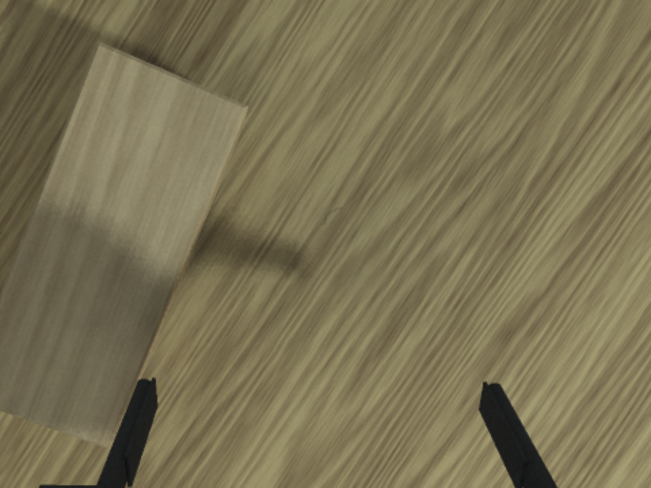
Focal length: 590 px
Query: Depth of the block near (105, 247) from the viewer in cm?
Result: 17.6 centimeters.
Query: Which is at less depth: the point at (532, 376) or the point at (118, 381)?
Result: The point at (118, 381).
Query: Depth estimate for the point at (408, 354), please. Give it in cm.
Result: 24.8 centimeters.
Query: please estimate depth for the point at (642, 106)
Give it in cm.
Result: 25.1 centimeters.
Query: What's the distance to the point at (575, 3) from the camera position in cm?
Result: 24.2 centimeters.
Query: Tell me how far into the scene the point at (200, 305) sits, measured from the camera. Give it in cm.
Result: 23.2 centimeters.
